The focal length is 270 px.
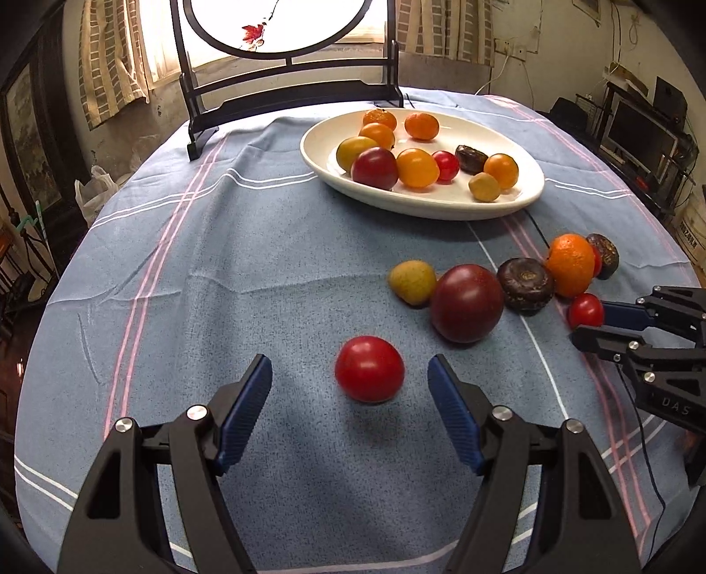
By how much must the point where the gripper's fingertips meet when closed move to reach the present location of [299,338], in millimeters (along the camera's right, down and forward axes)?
(-27, -8, 16)

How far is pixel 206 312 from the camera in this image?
0.469ft

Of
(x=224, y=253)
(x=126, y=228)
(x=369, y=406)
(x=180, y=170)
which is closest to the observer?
(x=369, y=406)

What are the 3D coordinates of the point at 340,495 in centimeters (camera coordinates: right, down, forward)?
(-0.4, 9.0, 9.4)

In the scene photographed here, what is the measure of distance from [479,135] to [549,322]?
0.886ft

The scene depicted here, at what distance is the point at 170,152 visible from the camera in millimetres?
350

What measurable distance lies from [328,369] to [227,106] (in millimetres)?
455

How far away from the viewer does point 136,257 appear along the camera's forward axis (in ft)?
0.64

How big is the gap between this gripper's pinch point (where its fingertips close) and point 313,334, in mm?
28

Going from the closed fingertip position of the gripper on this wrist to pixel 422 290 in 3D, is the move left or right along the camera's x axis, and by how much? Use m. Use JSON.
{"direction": "right", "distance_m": 0.041}

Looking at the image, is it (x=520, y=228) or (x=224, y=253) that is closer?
(x=224, y=253)

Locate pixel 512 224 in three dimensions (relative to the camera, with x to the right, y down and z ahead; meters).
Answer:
(0.145, -0.058, 0.204)

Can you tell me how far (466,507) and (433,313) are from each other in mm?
100

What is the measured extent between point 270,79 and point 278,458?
119.8 cm

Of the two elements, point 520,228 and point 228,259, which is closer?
point 228,259

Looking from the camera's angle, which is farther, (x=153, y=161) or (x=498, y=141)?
(x=153, y=161)

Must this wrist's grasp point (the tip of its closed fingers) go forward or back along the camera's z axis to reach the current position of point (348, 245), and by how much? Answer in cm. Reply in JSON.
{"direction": "forward", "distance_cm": 6.0}

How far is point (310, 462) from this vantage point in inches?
4.11

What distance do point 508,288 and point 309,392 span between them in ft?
0.43

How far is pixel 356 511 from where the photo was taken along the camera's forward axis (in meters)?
0.09

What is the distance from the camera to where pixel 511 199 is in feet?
0.69

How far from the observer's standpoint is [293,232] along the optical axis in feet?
0.66

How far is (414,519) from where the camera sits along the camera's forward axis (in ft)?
0.28

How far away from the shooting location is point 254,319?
0.15m

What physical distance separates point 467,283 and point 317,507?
0.13 meters

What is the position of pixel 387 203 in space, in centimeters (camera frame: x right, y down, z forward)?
(2.7, -6.1, 18.2)

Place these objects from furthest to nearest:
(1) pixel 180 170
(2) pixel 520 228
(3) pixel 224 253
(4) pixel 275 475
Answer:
(1) pixel 180 170 > (2) pixel 520 228 > (3) pixel 224 253 > (4) pixel 275 475
